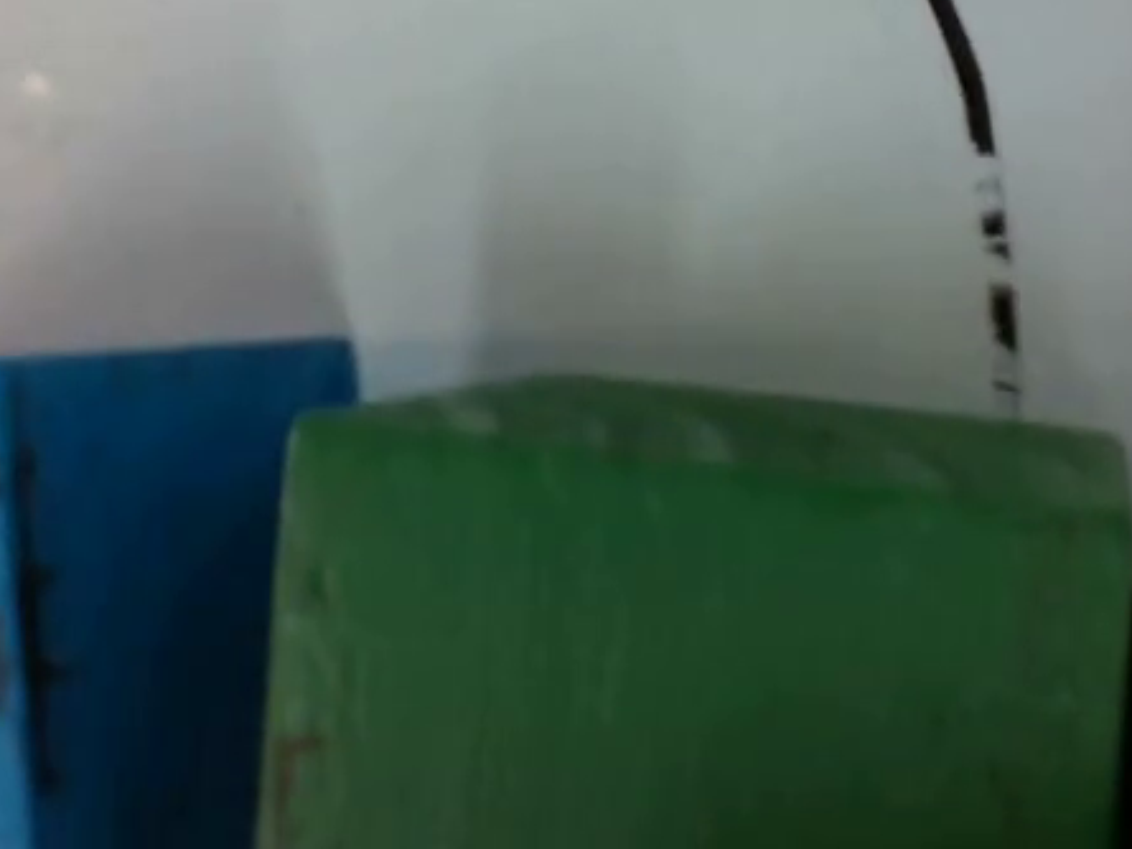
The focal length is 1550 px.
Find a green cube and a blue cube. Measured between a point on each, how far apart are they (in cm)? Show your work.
Green cube: pixel (700, 634), depth ≈ 9.0 cm
Blue cube: pixel (80, 596), depth ≈ 10.2 cm
Gap across the image ≈ 4.0 cm
Depth gap = 10.2 - 9.0 = 1.2 cm
Distance = sqrt(gap across the image^2 + depth gap^2) = sqrt(4.0^2 + 1.2^2) = 4.2 cm
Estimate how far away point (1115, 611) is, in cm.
8.7
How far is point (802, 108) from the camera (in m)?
0.134
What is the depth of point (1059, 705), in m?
0.087
